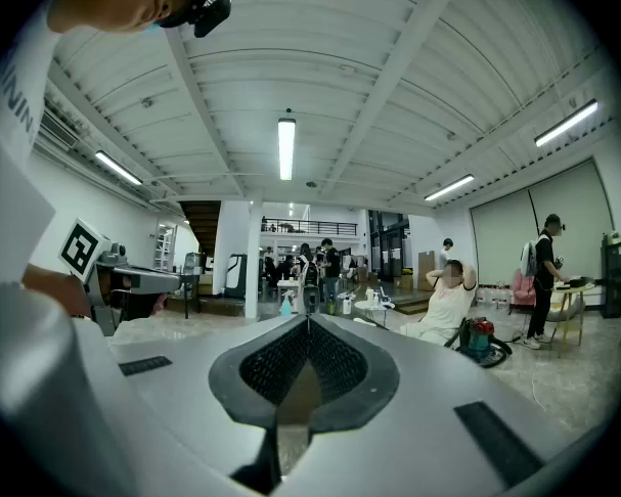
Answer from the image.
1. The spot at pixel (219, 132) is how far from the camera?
1.62 meters
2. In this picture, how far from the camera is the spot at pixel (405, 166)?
2.29 meters
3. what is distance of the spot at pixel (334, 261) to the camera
3.22 meters
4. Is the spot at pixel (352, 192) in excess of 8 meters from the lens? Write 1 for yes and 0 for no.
0
